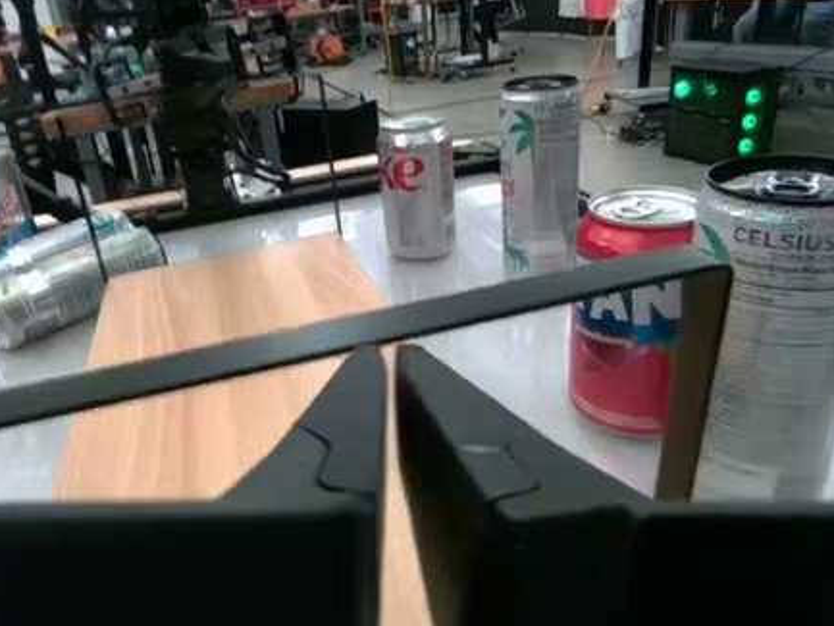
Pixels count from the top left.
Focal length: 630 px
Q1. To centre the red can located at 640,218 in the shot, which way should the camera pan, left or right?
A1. Right.

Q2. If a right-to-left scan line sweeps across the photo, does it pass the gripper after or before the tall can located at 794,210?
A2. After.

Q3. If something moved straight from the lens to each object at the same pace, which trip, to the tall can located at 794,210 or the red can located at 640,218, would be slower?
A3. The red can.

